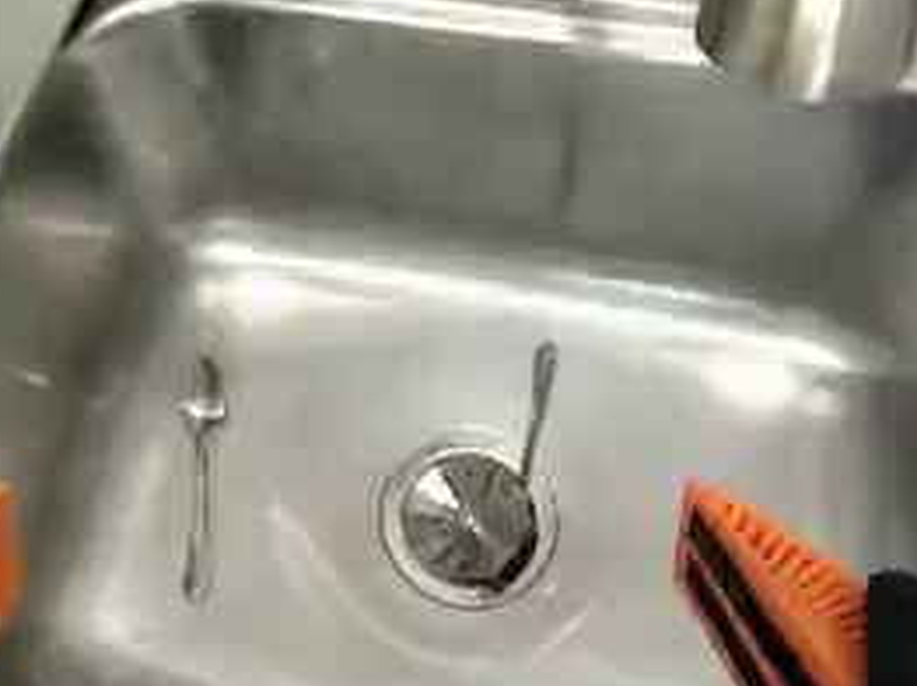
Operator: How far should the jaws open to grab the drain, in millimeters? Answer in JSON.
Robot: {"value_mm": 106}
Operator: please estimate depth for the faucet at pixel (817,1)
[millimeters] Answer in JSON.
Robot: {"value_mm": 195}
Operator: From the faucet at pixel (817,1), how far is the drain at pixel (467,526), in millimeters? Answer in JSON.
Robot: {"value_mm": 415}
